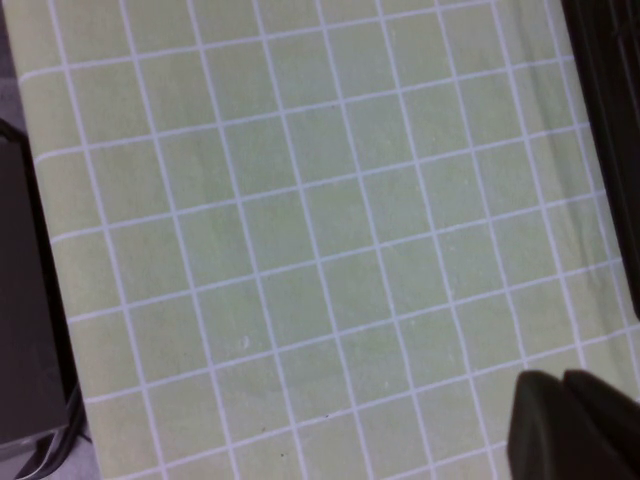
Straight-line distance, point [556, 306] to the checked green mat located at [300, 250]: 18.5 cm.
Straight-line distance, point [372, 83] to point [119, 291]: 21.3 cm.
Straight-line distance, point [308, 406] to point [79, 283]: 15.9 cm.
